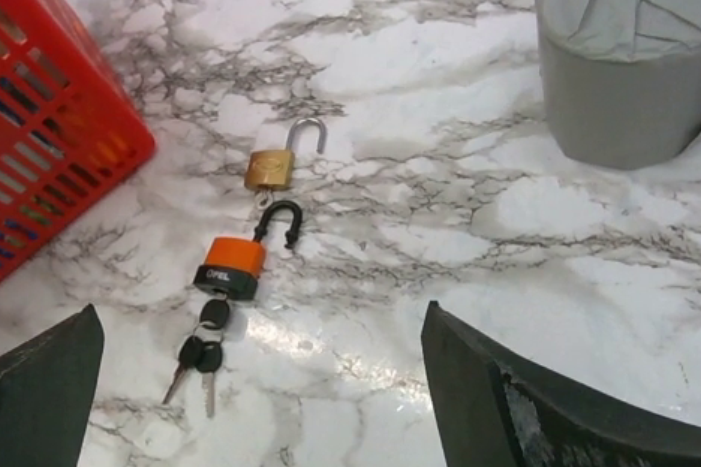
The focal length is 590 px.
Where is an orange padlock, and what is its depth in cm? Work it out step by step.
Location: (231, 268)
Opposite edges: (213, 294), (288, 200)
Size in the image = √((288 - 213)² + (294 - 200)²) = 120 px
Real size ≈ 9.1 cm
Depth = focal length · real size / size in the image = 590 · 9.1 / 120 = 44.7 cm
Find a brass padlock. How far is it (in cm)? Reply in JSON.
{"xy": [271, 166], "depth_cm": 46.5}
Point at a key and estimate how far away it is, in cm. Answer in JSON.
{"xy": [208, 364], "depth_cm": 42.3}
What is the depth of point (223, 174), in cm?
49.7
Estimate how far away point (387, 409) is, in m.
0.364
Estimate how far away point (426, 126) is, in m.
0.436
